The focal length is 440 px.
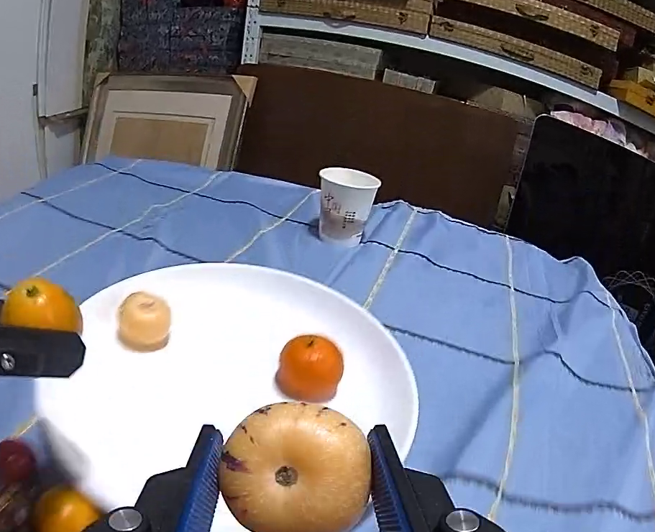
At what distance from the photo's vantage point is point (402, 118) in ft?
4.194

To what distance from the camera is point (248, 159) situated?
141.8 cm

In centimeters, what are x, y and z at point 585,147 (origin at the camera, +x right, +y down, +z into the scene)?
(72.3, -35.3, 106.5)

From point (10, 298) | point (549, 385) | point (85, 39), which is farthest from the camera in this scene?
point (85, 39)

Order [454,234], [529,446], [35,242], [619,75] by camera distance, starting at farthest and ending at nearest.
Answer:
1. [619,75]
2. [454,234]
3. [35,242]
4. [529,446]

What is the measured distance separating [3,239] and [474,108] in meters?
1.211

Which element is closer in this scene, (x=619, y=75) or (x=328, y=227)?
(x=328, y=227)

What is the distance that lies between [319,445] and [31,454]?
0.210 metres

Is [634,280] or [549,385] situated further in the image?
[634,280]

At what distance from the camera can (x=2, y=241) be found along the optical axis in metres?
0.434

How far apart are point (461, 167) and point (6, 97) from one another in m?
1.496

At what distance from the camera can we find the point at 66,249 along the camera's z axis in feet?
1.444

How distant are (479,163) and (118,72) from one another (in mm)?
1328

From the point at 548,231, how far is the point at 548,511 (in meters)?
1.099

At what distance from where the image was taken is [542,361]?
1.211 feet

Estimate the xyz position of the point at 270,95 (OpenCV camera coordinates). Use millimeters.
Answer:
(-174, -554, 1351)

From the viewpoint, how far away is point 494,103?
1244 millimetres

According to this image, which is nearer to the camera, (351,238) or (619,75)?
(351,238)

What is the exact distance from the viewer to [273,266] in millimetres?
481

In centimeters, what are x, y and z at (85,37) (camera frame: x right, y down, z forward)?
(-88.1, -90.8, 133.8)

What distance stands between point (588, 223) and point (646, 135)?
16.55 inches

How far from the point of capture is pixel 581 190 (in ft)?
3.647

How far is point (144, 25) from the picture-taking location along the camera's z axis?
143.7 cm
